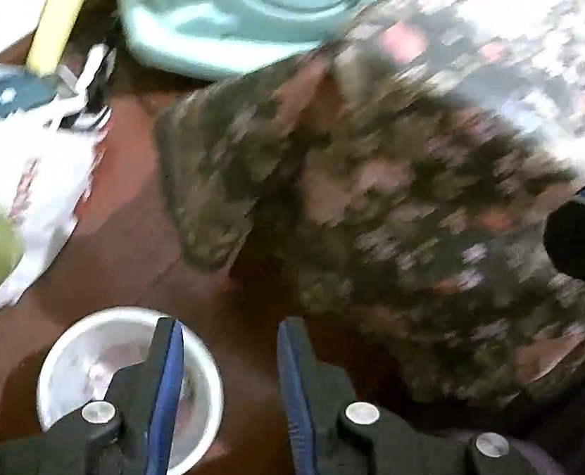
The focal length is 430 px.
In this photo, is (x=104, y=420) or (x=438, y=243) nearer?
(x=104, y=420)

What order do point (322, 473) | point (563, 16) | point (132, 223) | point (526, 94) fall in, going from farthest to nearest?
point (132, 223)
point (563, 16)
point (526, 94)
point (322, 473)

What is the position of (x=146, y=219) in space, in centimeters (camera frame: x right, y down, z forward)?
(-22.9, -2.9, 65.5)

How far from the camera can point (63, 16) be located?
61.1 cm

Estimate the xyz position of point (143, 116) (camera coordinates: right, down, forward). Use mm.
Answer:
(-259, -215, 712)

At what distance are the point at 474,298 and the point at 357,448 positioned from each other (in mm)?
250

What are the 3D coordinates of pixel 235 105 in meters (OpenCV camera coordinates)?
(-0.037, -0.089, 0.282)

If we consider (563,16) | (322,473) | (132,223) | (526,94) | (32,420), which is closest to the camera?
(322,473)

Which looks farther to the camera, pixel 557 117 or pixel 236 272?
pixel 236 272

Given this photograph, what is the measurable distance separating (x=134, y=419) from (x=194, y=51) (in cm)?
69.7

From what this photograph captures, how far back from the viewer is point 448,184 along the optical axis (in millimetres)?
261

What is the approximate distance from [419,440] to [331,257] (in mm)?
268

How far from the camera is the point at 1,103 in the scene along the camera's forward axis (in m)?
0.55

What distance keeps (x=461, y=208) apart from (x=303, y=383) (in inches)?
8.47

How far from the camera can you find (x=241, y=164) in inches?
11.85

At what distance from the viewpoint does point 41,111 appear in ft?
1.86

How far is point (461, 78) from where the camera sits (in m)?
0.22

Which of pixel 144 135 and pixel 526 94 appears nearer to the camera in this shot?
pixel 526 94

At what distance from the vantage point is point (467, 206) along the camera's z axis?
10.58 inches

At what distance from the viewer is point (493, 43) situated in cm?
26.7

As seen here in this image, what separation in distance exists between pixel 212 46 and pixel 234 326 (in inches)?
18.55

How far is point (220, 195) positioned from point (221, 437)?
0.41 m

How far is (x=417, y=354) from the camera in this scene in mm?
395
